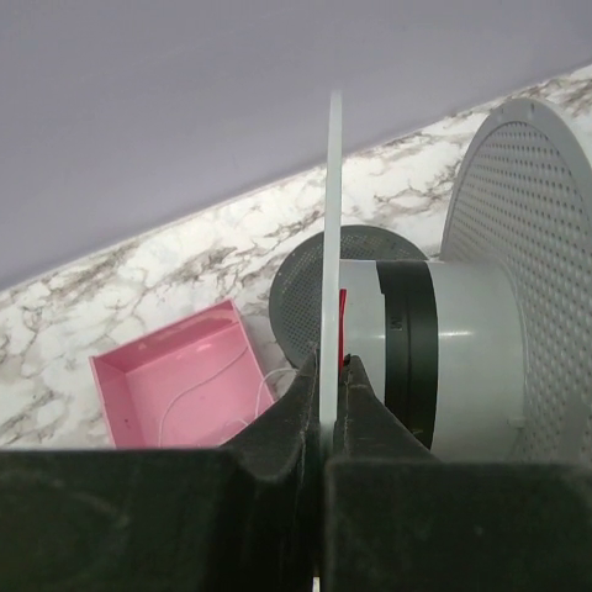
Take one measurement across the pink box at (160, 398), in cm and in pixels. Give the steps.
Actual span ~ 17.2 cm
Endpoints: (108, 421), (254, 359)
Span in the image = sqrt((254 - 108)**2 + (421 - 359)**2) = 159 px
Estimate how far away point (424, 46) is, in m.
0.610
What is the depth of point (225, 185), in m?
0.671
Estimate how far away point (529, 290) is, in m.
0.149
